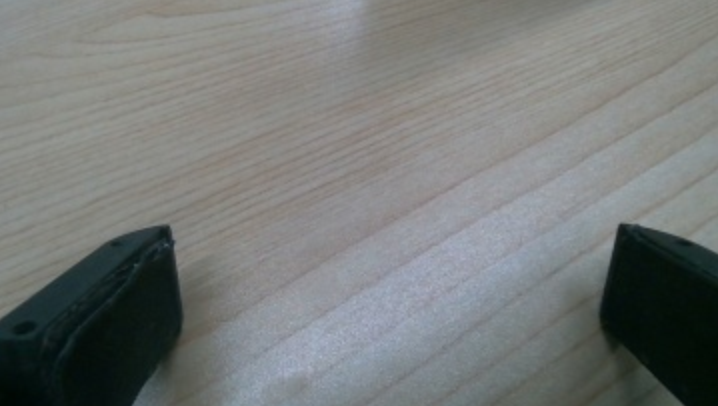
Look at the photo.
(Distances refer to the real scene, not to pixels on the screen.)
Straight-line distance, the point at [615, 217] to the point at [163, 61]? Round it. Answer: roughly 13 cm
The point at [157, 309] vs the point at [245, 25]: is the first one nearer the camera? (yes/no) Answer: Yes
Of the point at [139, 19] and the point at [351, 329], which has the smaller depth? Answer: The closer one is the point at [351, 329].
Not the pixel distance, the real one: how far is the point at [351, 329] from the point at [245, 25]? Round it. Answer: Roughly 10 cm in a straight line.
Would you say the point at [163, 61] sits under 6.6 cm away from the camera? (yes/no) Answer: No
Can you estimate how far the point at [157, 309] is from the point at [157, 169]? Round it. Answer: Best guess: 5 cm.
